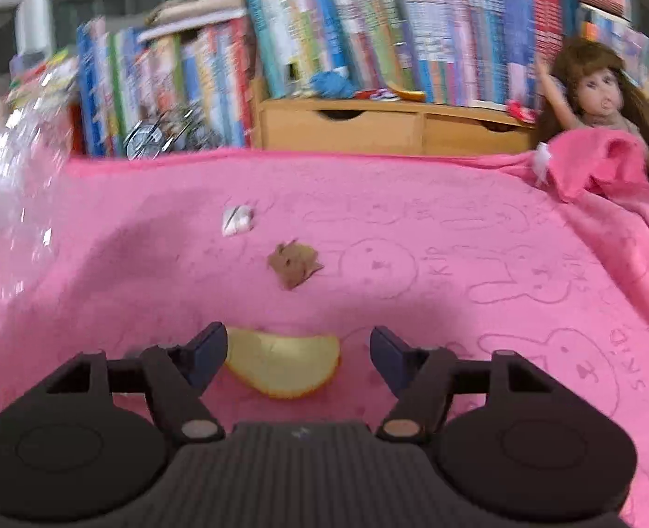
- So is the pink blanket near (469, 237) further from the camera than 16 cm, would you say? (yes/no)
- Yes.
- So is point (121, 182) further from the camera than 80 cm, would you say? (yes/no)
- No.
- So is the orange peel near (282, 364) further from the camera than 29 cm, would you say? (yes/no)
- No.
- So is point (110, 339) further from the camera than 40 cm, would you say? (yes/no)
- No.
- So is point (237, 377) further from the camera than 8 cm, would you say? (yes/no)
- Yes.
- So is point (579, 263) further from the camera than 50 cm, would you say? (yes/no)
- No.
